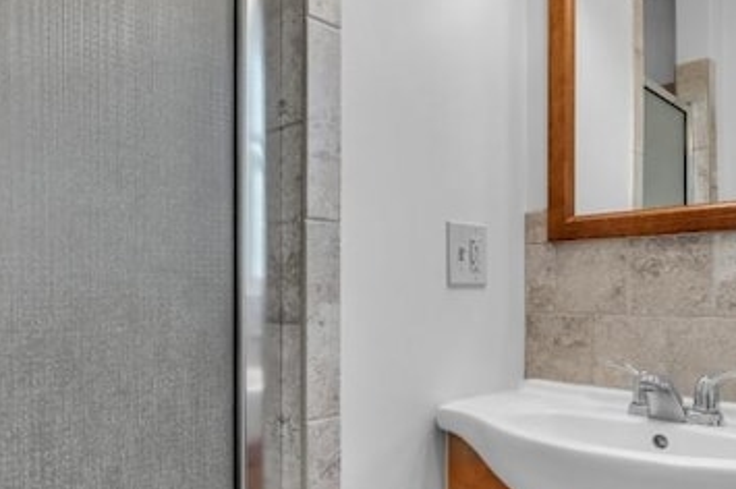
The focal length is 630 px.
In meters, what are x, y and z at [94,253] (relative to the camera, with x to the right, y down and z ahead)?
(-0.36, 0.01, 0.83)

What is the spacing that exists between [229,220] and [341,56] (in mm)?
330

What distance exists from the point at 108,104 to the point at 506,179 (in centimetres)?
84

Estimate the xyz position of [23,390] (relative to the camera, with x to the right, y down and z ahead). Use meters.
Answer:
(-0.42, 0.18, 0.76)

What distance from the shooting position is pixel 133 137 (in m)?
0.88

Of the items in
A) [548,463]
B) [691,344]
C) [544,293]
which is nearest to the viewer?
[548,463]

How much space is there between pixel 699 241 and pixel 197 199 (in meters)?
0.92

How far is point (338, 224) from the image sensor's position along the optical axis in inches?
40.8

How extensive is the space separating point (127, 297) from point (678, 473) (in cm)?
78

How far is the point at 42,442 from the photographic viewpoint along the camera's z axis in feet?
2.54

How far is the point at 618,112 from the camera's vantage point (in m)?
1.35

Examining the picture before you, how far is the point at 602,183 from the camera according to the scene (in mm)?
1349

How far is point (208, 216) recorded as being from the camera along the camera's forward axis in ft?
3.12

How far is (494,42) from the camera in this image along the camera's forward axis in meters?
1.39

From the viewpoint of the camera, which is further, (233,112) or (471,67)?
(471,67)

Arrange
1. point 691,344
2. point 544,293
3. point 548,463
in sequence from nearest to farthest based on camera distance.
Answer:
point 548,463 → point 691,344 → point 544,293

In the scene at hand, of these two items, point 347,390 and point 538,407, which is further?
point 538,407

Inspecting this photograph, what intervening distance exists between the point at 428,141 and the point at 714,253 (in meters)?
0.57

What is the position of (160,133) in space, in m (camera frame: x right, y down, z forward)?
(-0.29, -0.15, 0.91)

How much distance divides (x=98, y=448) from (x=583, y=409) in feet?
2.90

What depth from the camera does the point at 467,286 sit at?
1.28 metres

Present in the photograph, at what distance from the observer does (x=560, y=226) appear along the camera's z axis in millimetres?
1372

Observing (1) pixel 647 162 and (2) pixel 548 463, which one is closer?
(2) pixel 548 463
